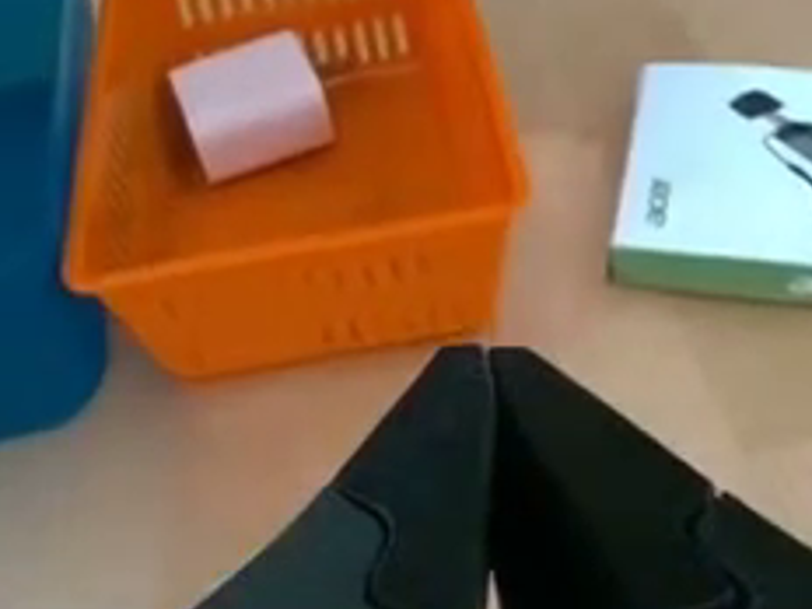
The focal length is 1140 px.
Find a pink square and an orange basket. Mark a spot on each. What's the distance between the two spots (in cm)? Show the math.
Pink square: pixel (246, 103), depth ≈ 35.4 cm
Orange basket: pixel (299, 183), depth ≈ 36.2 cm
Difference across the image ≈ 3.0 cm
Depth difference = 36.2 − 35.4 = 0.8 cm
Total distance = √(difference across the image² + depth difference²) = √(3.0² + 0.8²) = 3.1 cm
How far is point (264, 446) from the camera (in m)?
0.294
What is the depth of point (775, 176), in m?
0.316
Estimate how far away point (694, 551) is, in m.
0.066
